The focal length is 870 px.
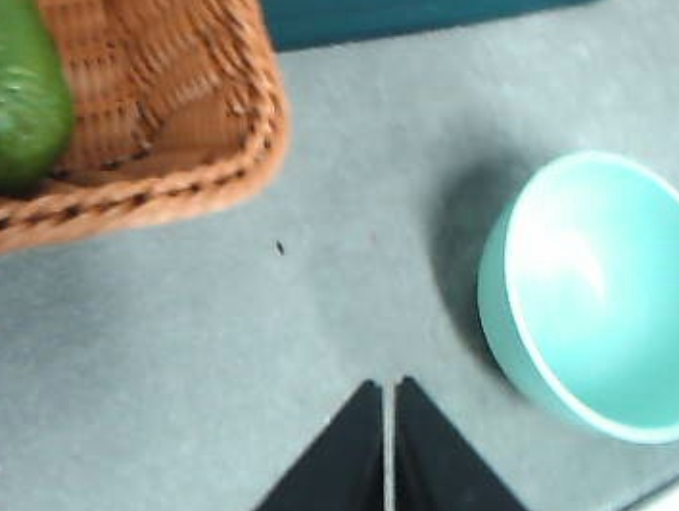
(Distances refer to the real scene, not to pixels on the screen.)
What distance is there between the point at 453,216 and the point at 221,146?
136mm

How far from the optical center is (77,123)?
33.1 cm

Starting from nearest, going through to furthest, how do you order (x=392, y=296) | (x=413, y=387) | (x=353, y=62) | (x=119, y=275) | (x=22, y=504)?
(x=413, y=387), (x=22, y=504), (x=119, y=275), (x=392, y=296), (x=353, y=62)

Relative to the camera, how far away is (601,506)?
15.40 inches

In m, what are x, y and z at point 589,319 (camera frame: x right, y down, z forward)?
(0.121, 0.031, 0.417)

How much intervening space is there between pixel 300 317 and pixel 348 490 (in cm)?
26.1

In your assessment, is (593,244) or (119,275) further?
(593,244)

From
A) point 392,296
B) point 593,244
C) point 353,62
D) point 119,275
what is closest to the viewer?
point 119,275

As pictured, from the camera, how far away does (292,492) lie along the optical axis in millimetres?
92

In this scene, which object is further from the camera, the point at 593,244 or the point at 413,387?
the point at 593,244

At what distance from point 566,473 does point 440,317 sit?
89mm

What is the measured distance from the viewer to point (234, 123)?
0.301 metres

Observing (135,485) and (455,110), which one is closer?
(135,485)

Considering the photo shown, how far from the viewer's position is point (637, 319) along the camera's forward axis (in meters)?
0.411

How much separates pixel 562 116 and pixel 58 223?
0.904 feet

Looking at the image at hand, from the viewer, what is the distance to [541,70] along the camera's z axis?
44.8cm

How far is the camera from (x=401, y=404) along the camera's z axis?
0.380ft

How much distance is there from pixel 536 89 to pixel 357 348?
17.6 centimetres

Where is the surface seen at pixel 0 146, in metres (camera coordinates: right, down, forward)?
(-0.103, -0.033, 0.272)

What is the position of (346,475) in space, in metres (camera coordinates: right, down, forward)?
(0.001, 0.023, 0.095)

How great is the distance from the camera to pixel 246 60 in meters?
0.301

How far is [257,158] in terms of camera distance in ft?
0.961

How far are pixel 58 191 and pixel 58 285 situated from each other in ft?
0.172
